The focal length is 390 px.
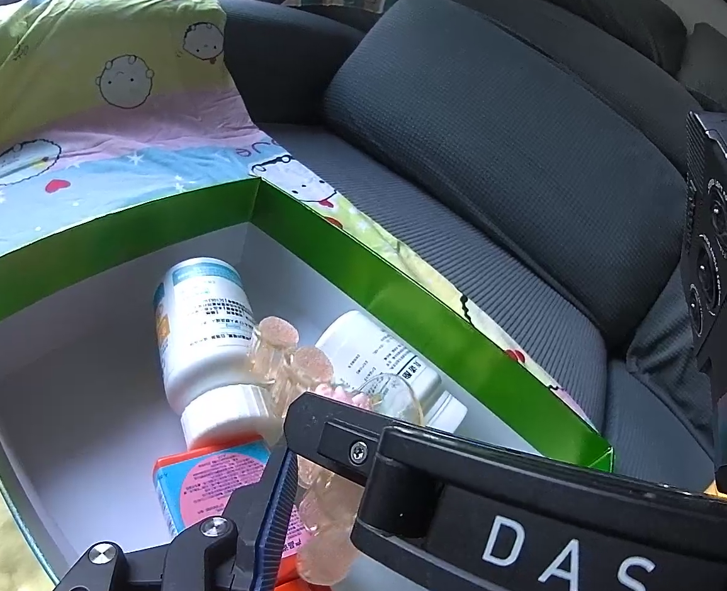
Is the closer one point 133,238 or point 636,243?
point 133,238

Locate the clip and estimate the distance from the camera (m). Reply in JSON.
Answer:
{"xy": [320, 510], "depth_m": 0.110}

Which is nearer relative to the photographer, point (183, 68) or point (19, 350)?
point (19, 350)

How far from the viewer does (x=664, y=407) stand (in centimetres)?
49.3

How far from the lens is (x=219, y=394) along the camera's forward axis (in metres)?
0.141

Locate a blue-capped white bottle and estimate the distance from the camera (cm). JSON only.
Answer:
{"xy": [203, 327], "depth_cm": 15.6}

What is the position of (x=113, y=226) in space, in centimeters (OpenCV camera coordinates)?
(-12.6, -4.0, 16.8)

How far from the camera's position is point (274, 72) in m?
0.567

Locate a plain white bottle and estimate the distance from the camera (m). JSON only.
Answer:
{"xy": [389, 365], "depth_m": 0.191}

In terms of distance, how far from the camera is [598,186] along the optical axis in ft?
1.687

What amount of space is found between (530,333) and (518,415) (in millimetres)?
230

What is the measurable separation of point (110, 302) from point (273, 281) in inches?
4.39

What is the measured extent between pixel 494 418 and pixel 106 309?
23.0cm

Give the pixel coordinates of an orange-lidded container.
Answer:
(225,491)

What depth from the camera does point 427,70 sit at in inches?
22.60

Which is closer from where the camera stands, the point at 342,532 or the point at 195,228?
the point at 342,532

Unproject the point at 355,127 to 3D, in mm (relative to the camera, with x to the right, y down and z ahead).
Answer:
(-12, -294, 632)

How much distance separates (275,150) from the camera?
46.4 centimetres

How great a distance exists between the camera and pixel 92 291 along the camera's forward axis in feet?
0.566

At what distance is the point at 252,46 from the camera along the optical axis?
51.7cm

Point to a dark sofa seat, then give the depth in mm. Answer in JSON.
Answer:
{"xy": [483, 145], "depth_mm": 554}

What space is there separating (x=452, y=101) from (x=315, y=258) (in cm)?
47.3
